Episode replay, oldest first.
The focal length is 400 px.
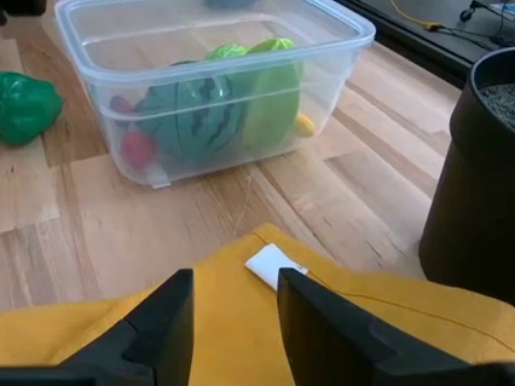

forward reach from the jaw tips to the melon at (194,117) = 0.131 m.
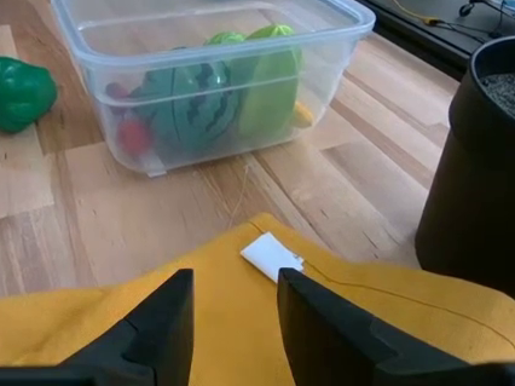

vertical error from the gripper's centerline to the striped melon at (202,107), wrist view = Up: 0.036 m.
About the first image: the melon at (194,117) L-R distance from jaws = Left: 0.014 m.
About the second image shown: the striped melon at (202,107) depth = 0.222 m.
